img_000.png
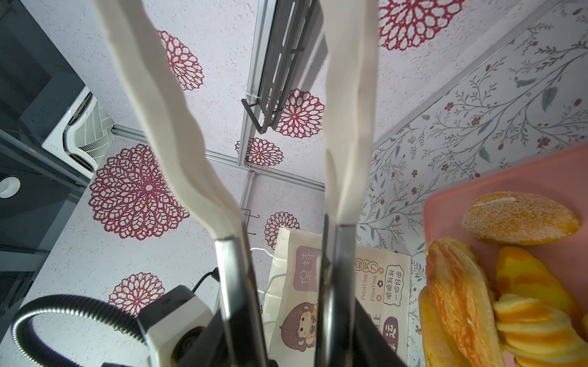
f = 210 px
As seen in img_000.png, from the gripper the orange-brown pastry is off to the right.
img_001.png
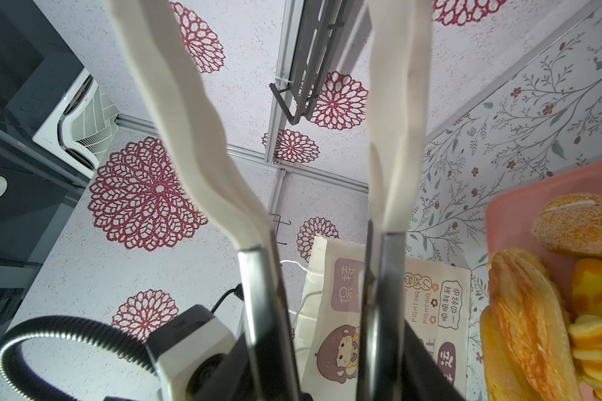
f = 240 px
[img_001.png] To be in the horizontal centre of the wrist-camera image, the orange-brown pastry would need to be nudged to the left.
